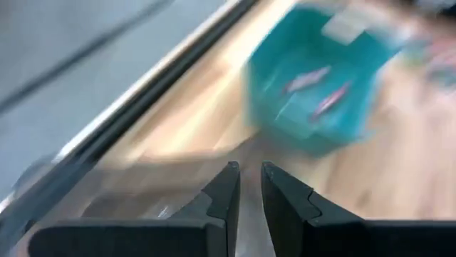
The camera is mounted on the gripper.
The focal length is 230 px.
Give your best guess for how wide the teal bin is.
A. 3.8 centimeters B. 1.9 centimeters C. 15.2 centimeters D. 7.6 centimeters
C. 15.2 centimeters

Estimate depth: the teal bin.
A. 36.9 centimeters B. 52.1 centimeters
A. 36.9 centimeters

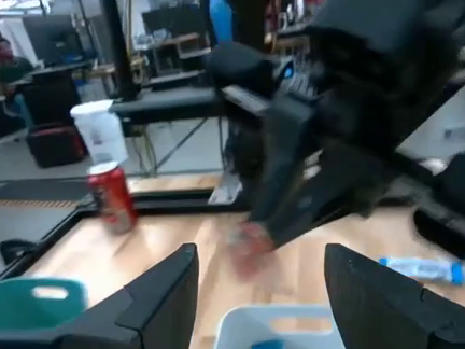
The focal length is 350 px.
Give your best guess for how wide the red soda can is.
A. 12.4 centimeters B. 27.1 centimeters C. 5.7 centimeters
C. 5.7 centimeters

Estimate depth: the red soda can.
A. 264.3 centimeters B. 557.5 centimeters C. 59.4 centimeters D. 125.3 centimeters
C. 59.4 centimeters

